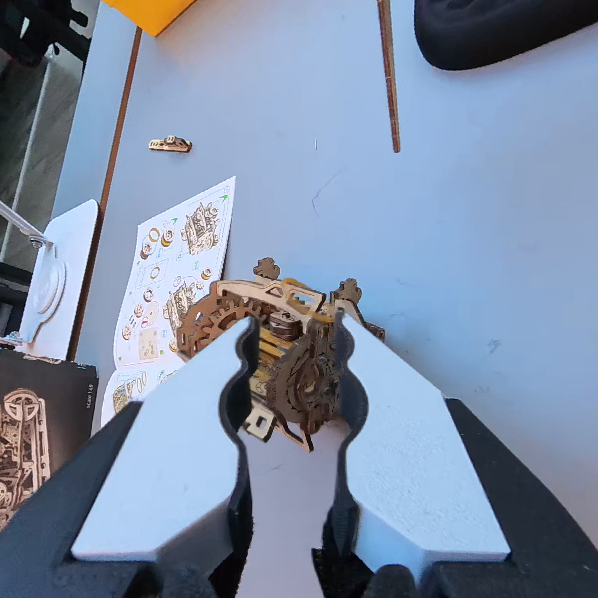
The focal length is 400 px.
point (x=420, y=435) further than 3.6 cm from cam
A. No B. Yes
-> B
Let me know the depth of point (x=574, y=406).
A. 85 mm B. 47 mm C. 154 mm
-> C
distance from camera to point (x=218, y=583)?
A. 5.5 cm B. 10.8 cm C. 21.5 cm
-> C
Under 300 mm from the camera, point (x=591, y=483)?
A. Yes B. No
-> A
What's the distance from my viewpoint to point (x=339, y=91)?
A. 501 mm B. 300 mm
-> B
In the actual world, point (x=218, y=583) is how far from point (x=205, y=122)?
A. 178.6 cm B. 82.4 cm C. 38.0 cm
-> C
